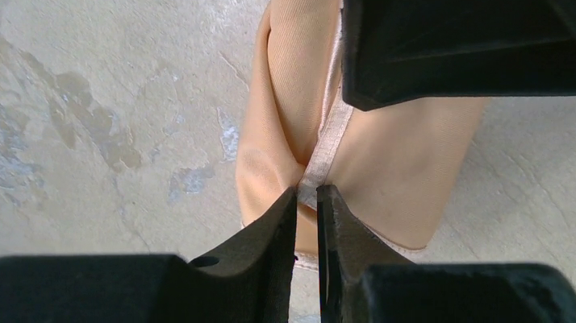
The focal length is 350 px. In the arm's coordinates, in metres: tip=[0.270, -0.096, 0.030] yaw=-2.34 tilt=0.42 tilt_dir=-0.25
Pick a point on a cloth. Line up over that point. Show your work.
Cloth: pixel (386, 151)
Where the gripper would land: (322, 167)
Gap right in the image ≈ 0.029 m
Gap up in the image ≈ 0.019 m
Image right, in the arm's axes = (cos(yaw), sin(yaw)) = (cos(-2.34), sin(-2.34)) = (-0.696, -0.718)
Image up, in the arm's axes = (-sin(yaw), cos(yaw)) = (0.718, -0.696)
Move = gap right · image right + gap up · image up = 0.029 · (-0.696, -0.718) + 0.019 · (0.718, -0.696) = (-0.007, -0.034) m
Goal = tip + move = (0.270, -0.096) + (-0.007, -0.034) = (0.263, -0.130) m
Distance to move = √((-0.007)² + (-0.034)²) = 0.035 m
Lined up to begin with (within 0.02 m)? 0.035 ≥ 0.02, so no
